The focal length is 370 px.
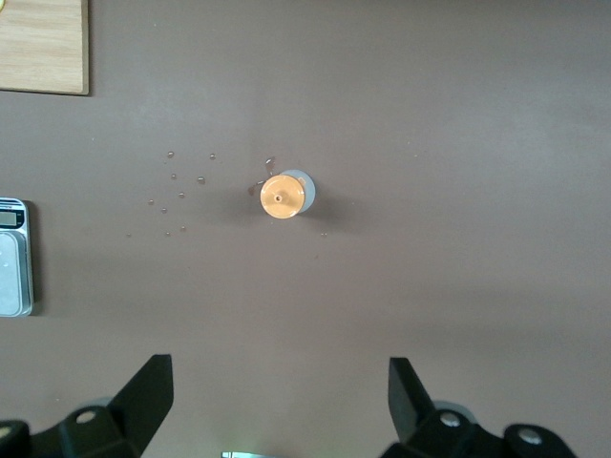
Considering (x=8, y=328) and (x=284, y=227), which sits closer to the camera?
(x=284, y=227)

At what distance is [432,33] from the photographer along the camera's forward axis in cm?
55.8

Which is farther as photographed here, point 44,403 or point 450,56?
point 44,403

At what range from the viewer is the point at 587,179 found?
579 millimetres

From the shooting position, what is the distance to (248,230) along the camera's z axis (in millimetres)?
614

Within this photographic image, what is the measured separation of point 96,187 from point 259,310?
342mm

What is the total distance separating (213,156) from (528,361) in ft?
2.08

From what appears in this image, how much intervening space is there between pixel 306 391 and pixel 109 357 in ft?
1.18

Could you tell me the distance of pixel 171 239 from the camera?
622 mm

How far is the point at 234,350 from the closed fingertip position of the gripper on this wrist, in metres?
0.52

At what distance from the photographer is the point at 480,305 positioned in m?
0.62

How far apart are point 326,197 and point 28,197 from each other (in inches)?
19.93

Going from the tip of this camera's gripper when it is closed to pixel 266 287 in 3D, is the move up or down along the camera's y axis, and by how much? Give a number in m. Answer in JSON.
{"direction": "down", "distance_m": 0.037}

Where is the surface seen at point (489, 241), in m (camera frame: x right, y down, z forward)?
(0.296, 0.018, 0.600)

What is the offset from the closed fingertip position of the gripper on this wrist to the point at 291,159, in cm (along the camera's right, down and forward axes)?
(-1.5, -17.4, 43.1)

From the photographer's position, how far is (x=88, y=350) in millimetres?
658

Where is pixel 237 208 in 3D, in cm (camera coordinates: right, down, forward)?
(-11.7, -3.7, 61.0)

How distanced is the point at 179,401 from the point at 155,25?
0.64 metres

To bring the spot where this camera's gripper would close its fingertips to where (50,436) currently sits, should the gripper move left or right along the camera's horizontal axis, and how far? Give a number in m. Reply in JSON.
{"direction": "left", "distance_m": 0.063}

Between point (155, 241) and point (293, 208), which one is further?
point (155, 241)

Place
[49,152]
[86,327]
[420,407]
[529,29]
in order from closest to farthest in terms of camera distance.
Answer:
[420,407], [529,29], [49,152], [86,327]

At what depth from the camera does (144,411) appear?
0.13 metres

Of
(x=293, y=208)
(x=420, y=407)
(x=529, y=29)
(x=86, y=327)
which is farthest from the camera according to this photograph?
(x=86, y=327)

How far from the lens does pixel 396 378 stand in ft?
0.45

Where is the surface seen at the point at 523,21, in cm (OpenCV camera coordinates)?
(32.4, -31.5, 55.0)

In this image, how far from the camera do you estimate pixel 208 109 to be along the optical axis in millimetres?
588

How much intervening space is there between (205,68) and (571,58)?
1.840ft
